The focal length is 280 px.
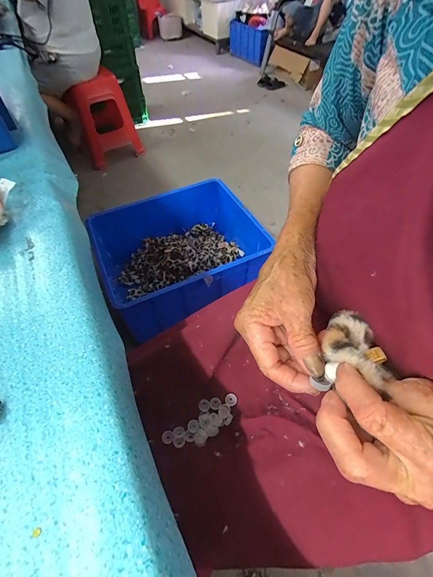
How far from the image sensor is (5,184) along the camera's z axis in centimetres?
33.9

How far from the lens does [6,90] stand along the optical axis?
57.0cm

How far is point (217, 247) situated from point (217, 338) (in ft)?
3.075

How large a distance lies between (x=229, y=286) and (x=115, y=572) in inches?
32.33

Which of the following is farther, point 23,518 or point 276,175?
point 276,175

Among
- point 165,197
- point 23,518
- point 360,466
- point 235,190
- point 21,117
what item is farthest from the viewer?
point 235,190

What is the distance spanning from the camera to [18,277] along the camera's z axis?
29.6cm

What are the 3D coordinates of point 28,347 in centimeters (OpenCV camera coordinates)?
(-16.9, 5.3, 24.7)

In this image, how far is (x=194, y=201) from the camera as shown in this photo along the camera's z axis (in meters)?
1.243

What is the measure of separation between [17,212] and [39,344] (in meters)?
0.208

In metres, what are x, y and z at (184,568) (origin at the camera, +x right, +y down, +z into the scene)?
(-0.021, 0.180, 0.177)

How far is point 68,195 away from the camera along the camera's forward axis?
0.417 metres

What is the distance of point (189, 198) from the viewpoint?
1.224m

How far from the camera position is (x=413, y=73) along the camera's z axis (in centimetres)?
15.4

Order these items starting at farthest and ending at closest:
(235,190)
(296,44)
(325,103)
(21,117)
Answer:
(296,44)
(235,190)
(21,117)
(325,103)

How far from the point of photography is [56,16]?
1.087 m

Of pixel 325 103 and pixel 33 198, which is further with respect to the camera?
pixel 33 198

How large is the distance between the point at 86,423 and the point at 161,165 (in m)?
1.942

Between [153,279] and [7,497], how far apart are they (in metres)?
1.031

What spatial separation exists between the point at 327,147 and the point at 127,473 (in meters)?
0.353

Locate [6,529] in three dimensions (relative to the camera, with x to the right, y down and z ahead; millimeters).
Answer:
(-133, 152, 173)

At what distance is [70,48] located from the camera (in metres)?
1.225

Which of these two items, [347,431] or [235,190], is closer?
[347,431]
